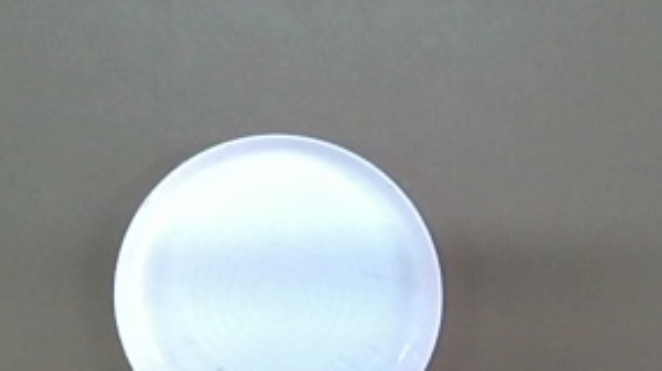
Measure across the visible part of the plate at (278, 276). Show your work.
Physical span ≈ 18.5 cm
Edges: (115, 296), (441, 296)
Span in the image = 441 - 115 = 326 px
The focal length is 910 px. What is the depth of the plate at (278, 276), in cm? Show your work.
Distance from the camera = focal length * physical span / span in the image = 910 * 18.5 / 326 = 51.6 cm
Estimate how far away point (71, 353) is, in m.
0.534
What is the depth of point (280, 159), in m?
0.504
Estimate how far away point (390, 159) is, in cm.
51.2
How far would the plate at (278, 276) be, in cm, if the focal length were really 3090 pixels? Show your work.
Distance from the camera = focal length * physical span / span in the image = 3090 * 18.5 / 326 = 175.4 cm
